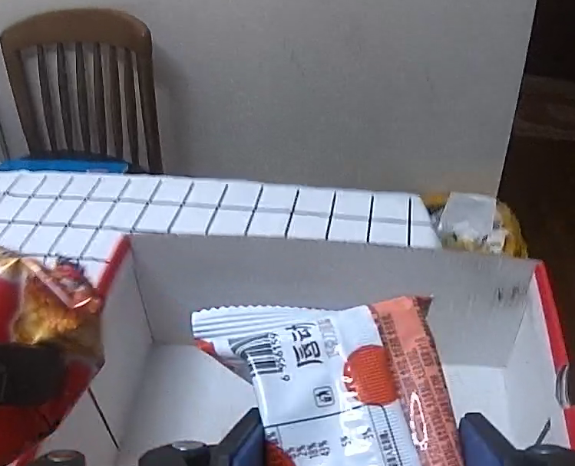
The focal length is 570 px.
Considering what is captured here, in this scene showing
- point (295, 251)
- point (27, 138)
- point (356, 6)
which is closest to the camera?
point (295, 251)

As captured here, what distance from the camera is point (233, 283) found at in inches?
15.18

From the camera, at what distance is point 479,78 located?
3.826ft

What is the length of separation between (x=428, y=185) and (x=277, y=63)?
1.526 ft

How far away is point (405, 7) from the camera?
1.095 metres

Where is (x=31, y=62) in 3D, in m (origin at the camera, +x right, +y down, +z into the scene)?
(-0.622, -0.416, 1.238)

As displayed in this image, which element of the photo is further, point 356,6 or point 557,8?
point 557,8

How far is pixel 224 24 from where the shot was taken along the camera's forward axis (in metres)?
1.165

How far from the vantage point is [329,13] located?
1128mm

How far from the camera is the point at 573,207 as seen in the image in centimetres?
184.5

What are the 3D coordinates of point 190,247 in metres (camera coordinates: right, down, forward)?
(-0.064, 0.009, 0.373)

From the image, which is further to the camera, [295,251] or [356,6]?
[356,6]

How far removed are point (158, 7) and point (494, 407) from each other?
1.085m

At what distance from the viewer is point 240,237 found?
1.198ft

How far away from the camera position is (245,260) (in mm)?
373

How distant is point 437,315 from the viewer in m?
0.376

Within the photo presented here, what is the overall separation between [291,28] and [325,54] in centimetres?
9.3

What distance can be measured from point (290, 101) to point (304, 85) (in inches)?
2.03

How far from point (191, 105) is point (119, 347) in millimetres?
1005

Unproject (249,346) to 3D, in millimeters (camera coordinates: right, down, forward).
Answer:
(-10, 29, 147)

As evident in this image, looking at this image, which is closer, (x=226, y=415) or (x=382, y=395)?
(x=382, y=395)

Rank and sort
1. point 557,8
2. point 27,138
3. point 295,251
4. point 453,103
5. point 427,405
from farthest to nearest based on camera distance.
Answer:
1. point 557,8
2. point 27,138
3. point 453,103
4. point 295,251
5. point 427,405

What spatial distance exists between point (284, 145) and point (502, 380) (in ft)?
3.291
